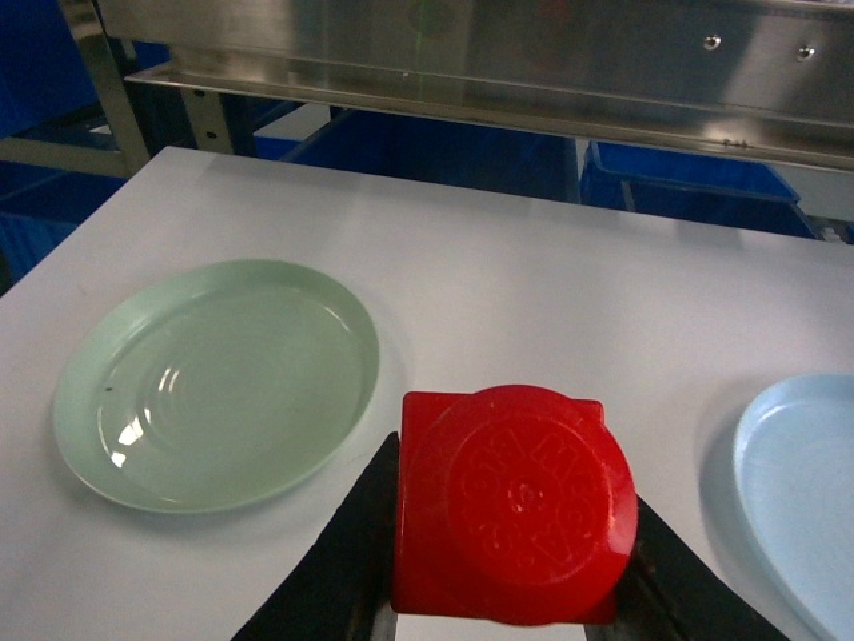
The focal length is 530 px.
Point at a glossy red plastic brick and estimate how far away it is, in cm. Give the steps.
Pixel: (514, 505)
Endpoints: (398, 499), (638, 511)
Size in pixels = sqrt((638 - 398)^2 + (511 - 499)^2) = 240 px
Real size ≈ 3.1 cm
Depth = focal length * real size / size in pixels = 530 * 3.1 / 240 = 6.8 cm
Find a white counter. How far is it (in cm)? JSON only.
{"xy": [534, 267], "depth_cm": 42.1}
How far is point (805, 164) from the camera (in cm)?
39.1
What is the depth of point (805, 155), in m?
0.39
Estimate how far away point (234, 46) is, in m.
0.41
